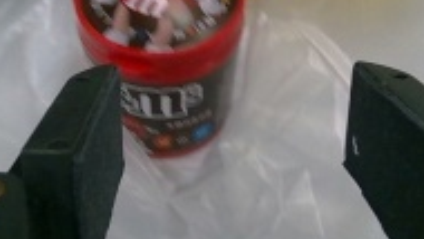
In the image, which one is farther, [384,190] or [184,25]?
[184,25]

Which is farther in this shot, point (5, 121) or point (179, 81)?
point (5, 121)

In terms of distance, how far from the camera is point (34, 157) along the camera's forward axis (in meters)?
0.068

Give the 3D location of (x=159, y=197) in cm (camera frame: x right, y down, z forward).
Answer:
(-2.2, 3.3, 21.0)

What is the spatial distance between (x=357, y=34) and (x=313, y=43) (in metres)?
0.025

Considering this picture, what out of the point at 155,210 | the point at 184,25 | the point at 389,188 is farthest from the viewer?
the point at 155,210

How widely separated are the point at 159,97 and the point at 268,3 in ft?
0.339

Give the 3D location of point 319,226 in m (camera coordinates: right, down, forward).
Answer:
(0.044, 0.044, 0.208)

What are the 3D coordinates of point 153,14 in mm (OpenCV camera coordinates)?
(-21, -37, 168)

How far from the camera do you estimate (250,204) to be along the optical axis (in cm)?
21.1

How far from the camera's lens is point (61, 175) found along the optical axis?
69mm

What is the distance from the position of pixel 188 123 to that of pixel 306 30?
9.0 centimetres

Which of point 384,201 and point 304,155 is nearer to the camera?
point 384,201

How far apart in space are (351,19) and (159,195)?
0.134 m

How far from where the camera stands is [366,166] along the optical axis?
96mm

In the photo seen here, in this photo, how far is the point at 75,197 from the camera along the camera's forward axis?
2.79 inches

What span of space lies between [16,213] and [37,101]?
0.177 m

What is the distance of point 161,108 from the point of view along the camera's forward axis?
0.186 m

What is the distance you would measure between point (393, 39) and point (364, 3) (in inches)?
0.95

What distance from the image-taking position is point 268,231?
206 mm

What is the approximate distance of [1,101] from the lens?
0.227 metres

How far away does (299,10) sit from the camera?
0.253m

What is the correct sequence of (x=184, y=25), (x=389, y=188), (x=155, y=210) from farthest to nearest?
(x=155, y=210) > (x=184, y=25) > (x=389, y=188)
